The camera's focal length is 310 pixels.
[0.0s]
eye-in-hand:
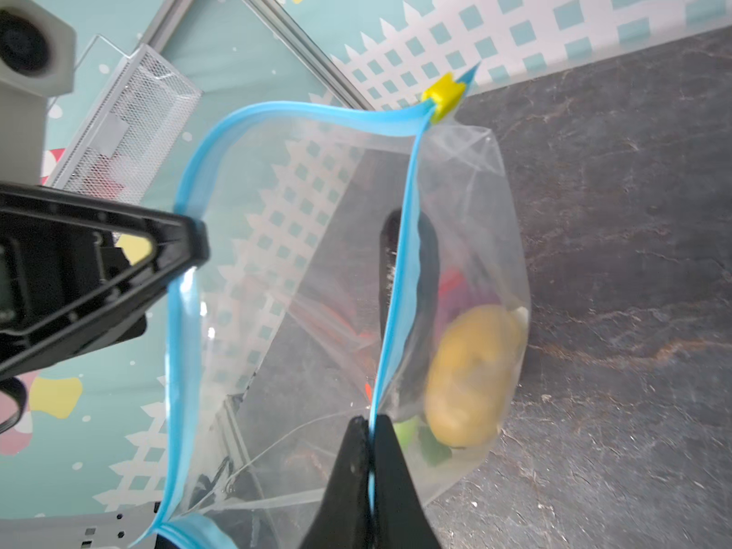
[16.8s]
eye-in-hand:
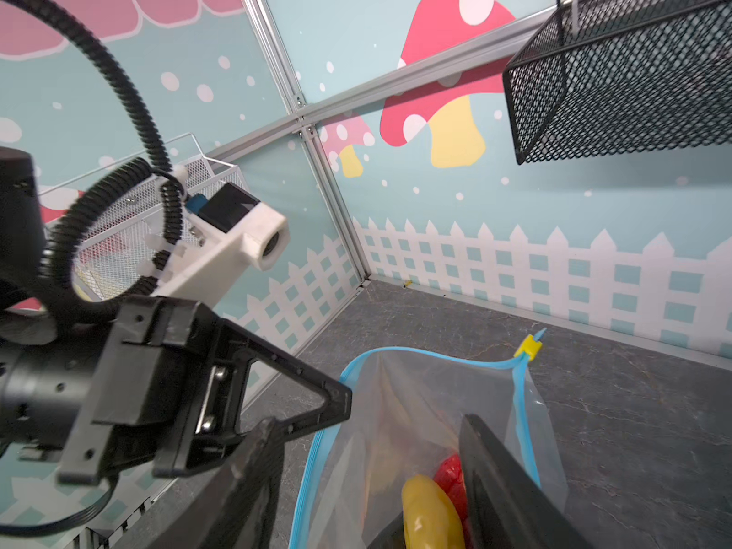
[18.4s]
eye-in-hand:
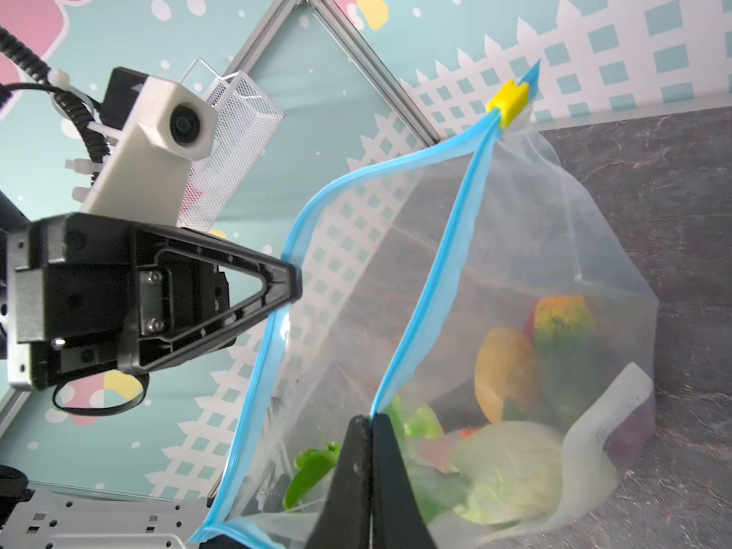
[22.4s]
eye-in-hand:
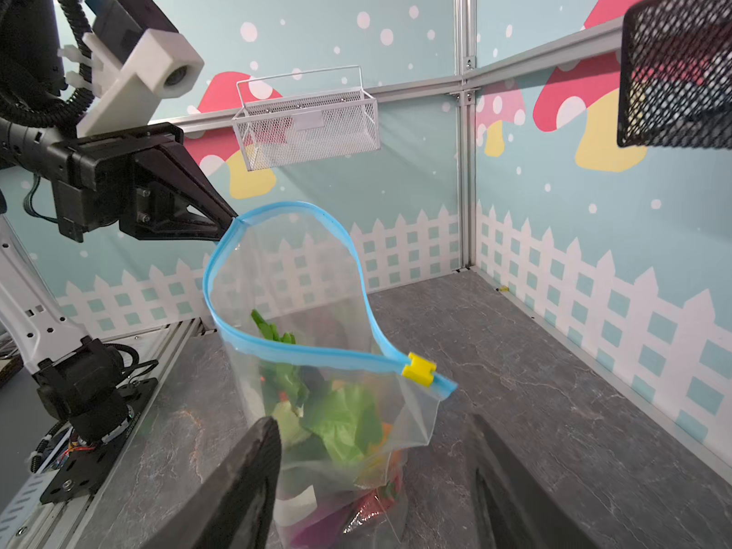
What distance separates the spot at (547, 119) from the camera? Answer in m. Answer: Approx. 0.507 m.
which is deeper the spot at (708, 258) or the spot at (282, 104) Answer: The spot at (282, 104).
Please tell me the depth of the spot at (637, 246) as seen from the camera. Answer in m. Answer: Approx. 0.404 m.
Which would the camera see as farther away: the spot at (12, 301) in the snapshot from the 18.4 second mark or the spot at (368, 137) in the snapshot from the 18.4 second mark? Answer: The spot at (368, 137) in the snapshot from the 18.4 second mark.
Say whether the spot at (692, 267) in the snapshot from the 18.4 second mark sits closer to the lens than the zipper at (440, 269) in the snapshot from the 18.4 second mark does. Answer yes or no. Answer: No.
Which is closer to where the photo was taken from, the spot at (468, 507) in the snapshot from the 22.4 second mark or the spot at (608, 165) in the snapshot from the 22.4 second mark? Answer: The spot at (468, 507) in the snapshot from the 22.4 second mark.
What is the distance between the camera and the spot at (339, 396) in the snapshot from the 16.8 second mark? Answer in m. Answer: Approx. 0.172 m.
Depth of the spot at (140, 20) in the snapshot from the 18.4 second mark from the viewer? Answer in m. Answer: Approx. 0.499 m.
